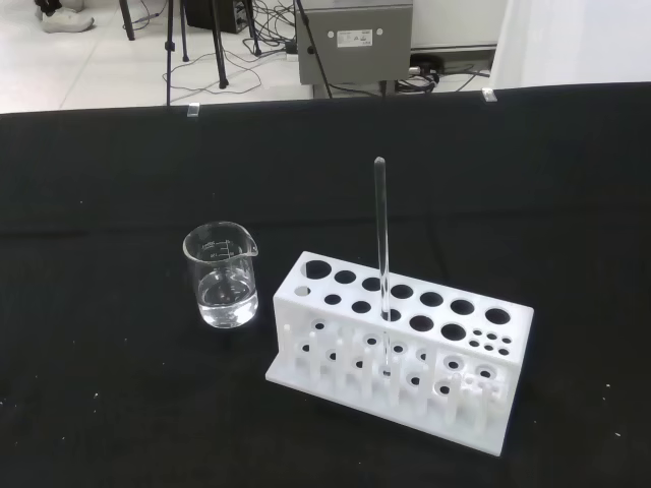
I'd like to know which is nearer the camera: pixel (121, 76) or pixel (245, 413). pixel (245, 413)
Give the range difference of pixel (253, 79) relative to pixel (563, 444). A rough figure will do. 227 centimeters
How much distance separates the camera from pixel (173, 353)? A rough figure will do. 65 centimeters
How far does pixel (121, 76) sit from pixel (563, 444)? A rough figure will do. 274 centimeters
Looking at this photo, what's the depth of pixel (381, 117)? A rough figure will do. 102 centimeters
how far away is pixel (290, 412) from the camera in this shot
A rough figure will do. 59 centimeters
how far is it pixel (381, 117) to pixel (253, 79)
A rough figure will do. 193 centimeters
